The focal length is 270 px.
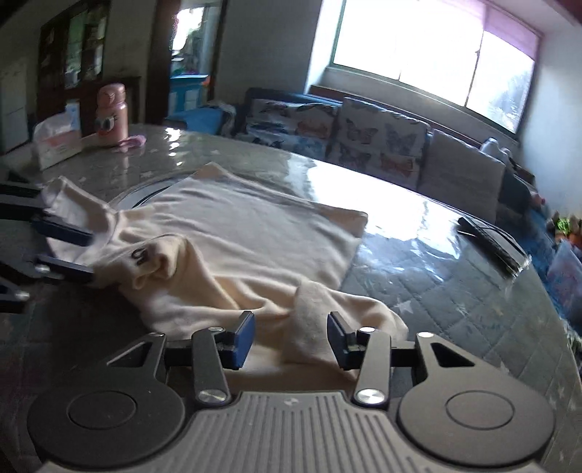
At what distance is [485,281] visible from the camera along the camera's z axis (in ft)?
1.091

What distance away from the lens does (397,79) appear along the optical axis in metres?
2.096

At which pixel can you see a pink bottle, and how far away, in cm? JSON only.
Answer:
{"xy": [111, 113], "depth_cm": 46.0}

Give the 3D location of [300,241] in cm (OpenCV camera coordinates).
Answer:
(1.1, -1.3, 32.5)

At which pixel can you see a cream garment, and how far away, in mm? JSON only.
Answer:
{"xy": [255, 218], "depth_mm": 353}

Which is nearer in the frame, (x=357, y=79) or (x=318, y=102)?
(x=318, y=102)

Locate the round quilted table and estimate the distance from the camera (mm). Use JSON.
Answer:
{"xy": [418, 277], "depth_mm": 313}

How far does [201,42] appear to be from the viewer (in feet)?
10.137

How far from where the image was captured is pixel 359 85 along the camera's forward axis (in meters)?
2.108

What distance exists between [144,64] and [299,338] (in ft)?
9.863

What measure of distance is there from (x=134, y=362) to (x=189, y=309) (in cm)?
12.2

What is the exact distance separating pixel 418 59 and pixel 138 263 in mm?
2889

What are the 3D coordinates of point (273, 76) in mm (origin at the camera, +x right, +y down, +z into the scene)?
(-135, -1362, 1779)

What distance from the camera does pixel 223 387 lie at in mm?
60

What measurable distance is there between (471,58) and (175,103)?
343.5 centimetres

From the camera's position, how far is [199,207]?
0.351 m

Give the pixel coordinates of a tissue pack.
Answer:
(58,146)

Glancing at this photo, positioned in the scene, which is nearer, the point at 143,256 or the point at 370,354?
the point at 370,354

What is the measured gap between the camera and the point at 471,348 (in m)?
0.228

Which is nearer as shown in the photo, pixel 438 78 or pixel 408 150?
pixel 408 150

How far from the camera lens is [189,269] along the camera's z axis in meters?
0.212
